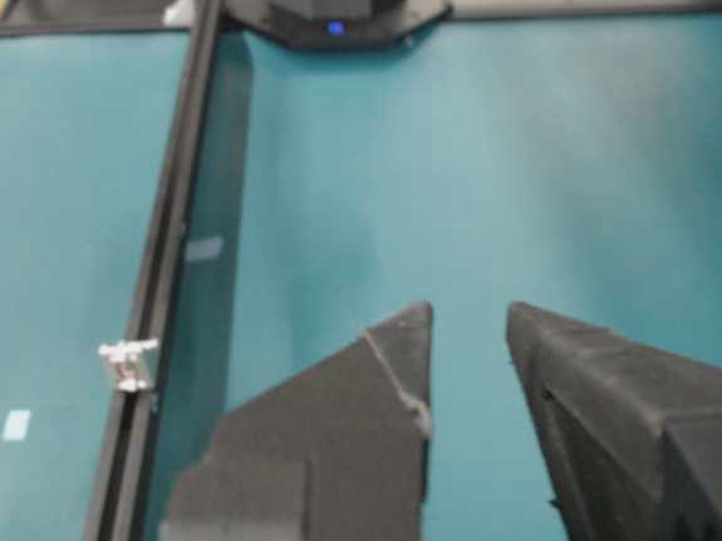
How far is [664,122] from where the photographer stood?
61.6cm

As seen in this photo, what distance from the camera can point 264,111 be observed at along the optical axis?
25.17 inches

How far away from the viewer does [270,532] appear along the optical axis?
68mm

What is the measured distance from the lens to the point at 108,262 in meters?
0.511

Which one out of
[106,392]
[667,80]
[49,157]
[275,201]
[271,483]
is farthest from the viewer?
[667,80]

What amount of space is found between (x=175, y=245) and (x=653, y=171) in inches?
13.10

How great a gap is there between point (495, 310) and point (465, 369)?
50 millimetres

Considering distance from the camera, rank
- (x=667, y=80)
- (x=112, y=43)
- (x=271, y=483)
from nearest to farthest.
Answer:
(x=271, y=483) < (x=667, y=80) < (x=112, y=43)

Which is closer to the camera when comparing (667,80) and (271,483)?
(271,483)

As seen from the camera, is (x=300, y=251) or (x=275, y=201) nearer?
(x=300, y=251)

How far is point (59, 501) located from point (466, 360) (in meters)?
0.218

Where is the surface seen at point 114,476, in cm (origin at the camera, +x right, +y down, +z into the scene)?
(-10.8, 9.0, 35.5)

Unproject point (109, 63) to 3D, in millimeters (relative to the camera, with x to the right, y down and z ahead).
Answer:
(-213, -176, 699)

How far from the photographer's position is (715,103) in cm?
63.4

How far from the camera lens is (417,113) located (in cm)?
63.2

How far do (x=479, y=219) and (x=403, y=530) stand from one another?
476 mm

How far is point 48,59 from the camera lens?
70.6 cm

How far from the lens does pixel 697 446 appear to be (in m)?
0.078

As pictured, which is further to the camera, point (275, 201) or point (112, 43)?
point (112, 43)

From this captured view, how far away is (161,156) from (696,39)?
468 millimetres

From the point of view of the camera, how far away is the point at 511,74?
674 millimetres

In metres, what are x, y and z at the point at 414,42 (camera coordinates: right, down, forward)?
(0.047, -0.200, 0.719)

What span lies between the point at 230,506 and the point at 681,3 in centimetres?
80.2
